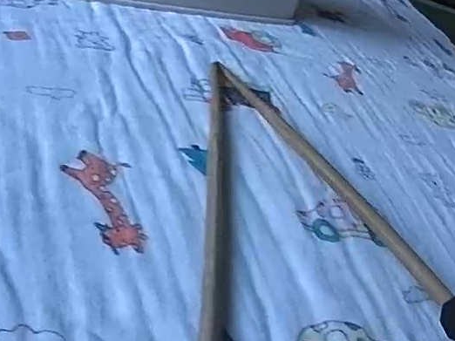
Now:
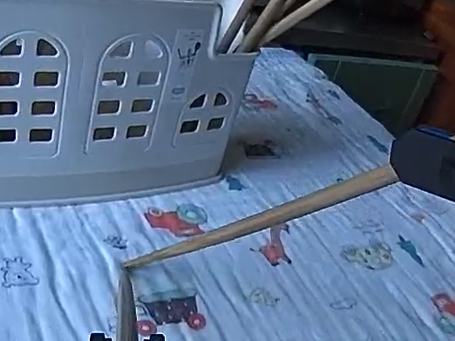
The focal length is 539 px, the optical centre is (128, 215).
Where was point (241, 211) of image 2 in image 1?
[313, 49]
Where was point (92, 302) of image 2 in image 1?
[168, 74]
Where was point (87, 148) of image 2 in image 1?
out of view
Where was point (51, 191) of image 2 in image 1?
out of view
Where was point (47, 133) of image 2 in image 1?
out of view
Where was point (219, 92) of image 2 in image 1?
out of view
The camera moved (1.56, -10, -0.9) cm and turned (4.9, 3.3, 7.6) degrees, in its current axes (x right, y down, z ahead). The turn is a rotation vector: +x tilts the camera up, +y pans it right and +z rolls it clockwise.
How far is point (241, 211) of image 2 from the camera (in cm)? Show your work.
Same point in image 1: (313, 49)
Lens distortion: too large to triangulate
Estimated depth ~ 38.3 cm
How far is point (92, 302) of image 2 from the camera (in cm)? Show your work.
Same point in image 1: (168, 74)
Lens distortion: small
Corrected for the turn = (168, 74) rotated by (-4.9, -3.3, -7.6) degrees = (121, 120)
Shift in y = 120 - 302 = -182 px
Pixels from centre = 120 - 215 = -95 px
Depth = (focal length * move down - pixels from centre * move ahead) / shift = (539 * (-10) - (-95) * (-0.9)) / (-182) = (-5390 - 85.5) / (-182) = -5475.5 / (-182) = 30.1 cm
